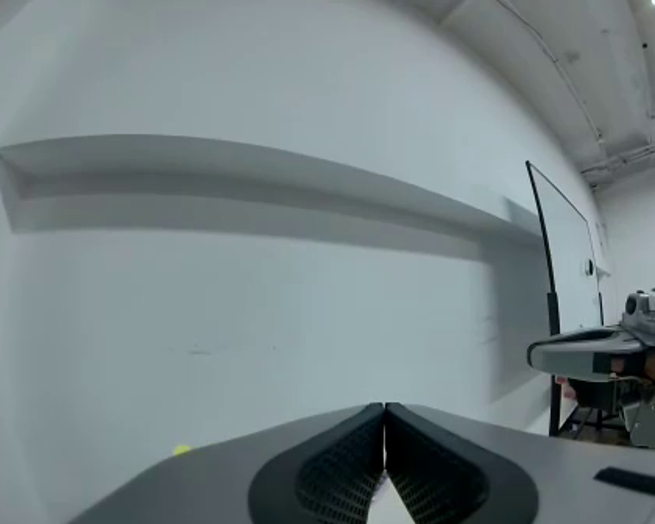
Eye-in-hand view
In this image, point (527, 315) is behind point (200, 400) by roughly 50.5 cm.
The depth of point (287, 350) is 58.8 cm.
Point (242, 385) has a depth from the camera of 53.3 cm.
Between point (504, 325) and point (329, 395), the nearer to the camera turns out to be point (329, 395).
The camera's distance to point (403, 326) comes out to 71.5 cm.
As the crow flies, point (242, 385) to point (329, 395) is 23.0 cm.
